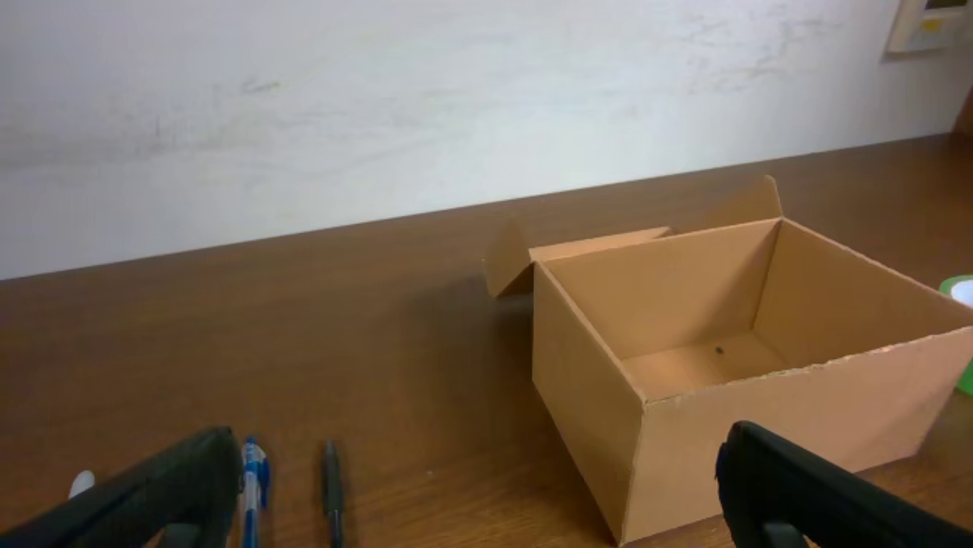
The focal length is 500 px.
Needed: the hand-frame displacement taking the fingertips to the blue pen near [254, 457]. -> 14.6 cm to the left, 16.4 cm down and 15.3 cm forward.
Fingertips to the dark pen near [332, 471]: how far? -> 23.8 cm.
